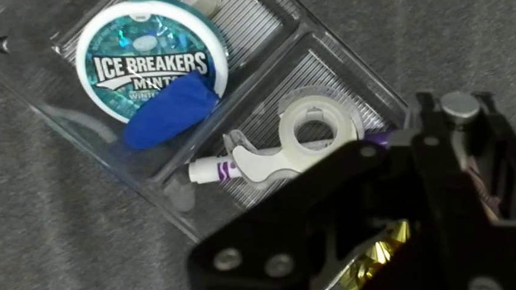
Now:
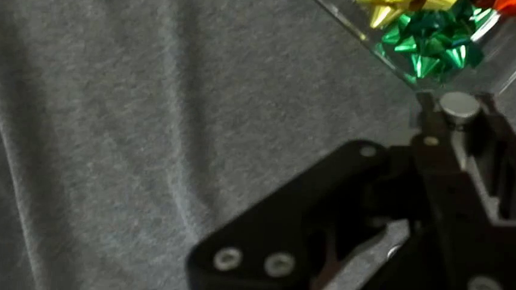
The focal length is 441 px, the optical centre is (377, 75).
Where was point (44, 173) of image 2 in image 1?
out of view
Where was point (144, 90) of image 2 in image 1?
out of view
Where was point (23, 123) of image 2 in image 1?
out of view
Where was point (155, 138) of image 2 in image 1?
out of view
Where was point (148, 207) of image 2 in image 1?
out of view
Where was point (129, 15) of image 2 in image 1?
out of view
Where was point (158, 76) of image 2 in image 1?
out of view
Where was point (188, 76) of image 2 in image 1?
out of view
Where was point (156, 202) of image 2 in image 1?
out of view
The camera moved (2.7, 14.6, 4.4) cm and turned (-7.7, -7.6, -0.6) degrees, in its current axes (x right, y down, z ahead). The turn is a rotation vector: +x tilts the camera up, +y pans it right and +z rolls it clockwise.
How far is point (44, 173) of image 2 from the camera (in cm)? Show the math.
Same point in image 1: out of view, so can't triangulate
Depth ≈ 28.1 cm
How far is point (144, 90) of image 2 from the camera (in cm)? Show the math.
Same point in image 1: out of view, so can't triangulate
Depth ≈ 28.0 cm
